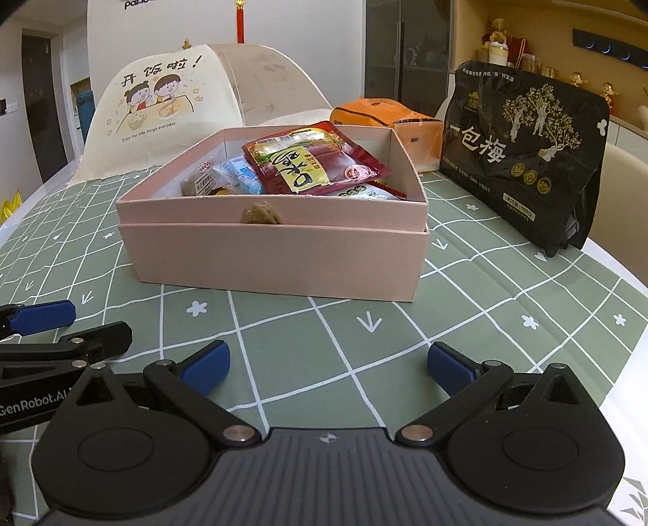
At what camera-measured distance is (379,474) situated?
0.148 ft

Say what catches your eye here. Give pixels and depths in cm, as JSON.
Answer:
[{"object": "red packet", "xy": [312, 162], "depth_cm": 22.5}, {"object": "cream food-cover tent", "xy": [162, 109], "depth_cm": 42.2}, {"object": "tall black plum bag", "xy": [523, 150], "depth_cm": 23.7}, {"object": "pink box", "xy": [279, 259], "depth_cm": 17.0}, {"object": "orange package", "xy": [385, 117], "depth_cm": 33.7}]

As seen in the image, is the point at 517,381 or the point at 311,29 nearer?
the point at 517,381

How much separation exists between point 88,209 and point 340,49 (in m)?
1.92

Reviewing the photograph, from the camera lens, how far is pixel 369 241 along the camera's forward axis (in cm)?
15.7

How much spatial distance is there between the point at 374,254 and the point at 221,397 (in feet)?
0.35

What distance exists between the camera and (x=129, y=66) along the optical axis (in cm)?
41.8

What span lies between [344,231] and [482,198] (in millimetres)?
231

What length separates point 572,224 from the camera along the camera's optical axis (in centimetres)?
21.1

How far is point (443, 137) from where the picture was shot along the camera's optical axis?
1.166ft

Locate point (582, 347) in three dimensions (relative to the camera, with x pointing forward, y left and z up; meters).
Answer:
(0.141, -0.167, -0.049)

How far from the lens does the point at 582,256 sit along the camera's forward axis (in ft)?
0.72

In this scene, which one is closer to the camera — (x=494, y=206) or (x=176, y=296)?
(x=176, y=296)

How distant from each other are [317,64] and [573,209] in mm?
1936

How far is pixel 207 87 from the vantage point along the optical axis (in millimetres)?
429

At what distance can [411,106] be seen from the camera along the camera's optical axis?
143.2 centimetres

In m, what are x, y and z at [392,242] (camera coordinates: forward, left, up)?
(0.157, -0.034, 0.016)

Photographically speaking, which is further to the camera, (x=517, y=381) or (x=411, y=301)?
(x=411, y=301)
